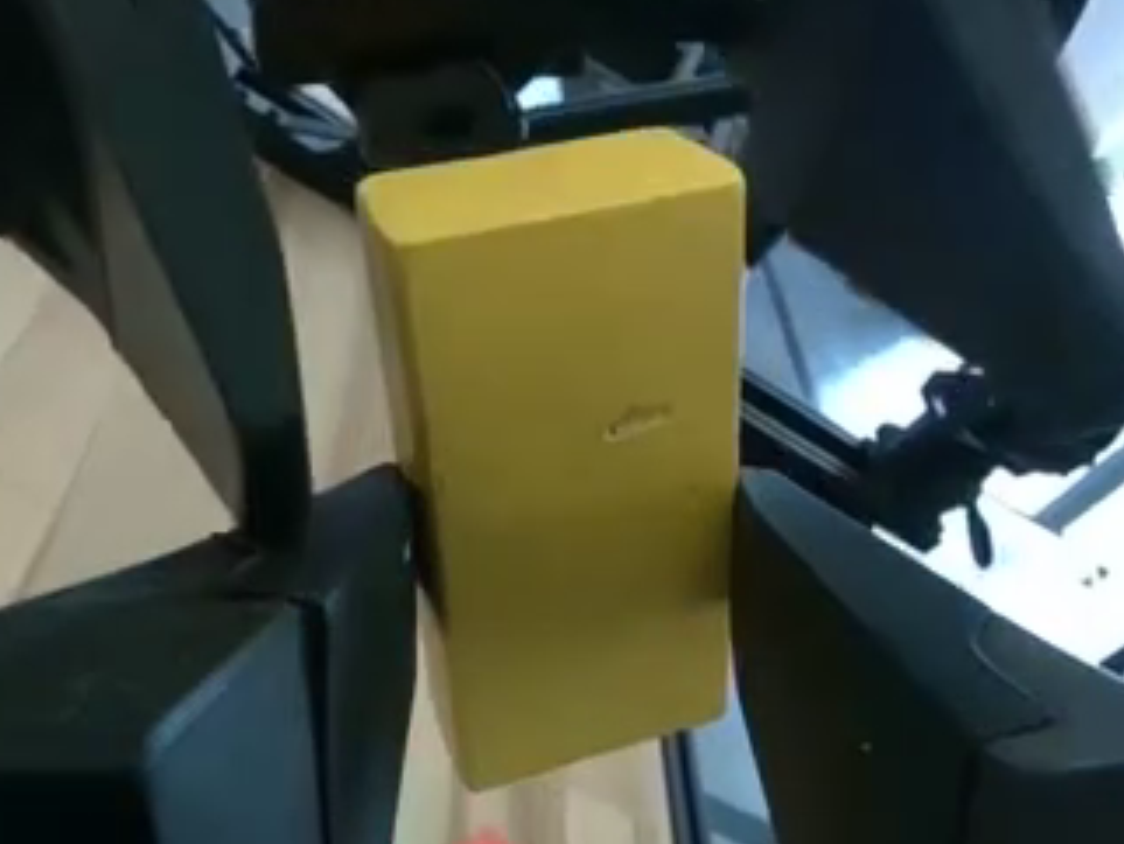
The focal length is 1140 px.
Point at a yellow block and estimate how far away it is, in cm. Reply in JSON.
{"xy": [558, 257], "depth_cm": 8.5}
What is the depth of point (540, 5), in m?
0.150
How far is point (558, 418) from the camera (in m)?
0.091
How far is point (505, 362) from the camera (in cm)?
8.8
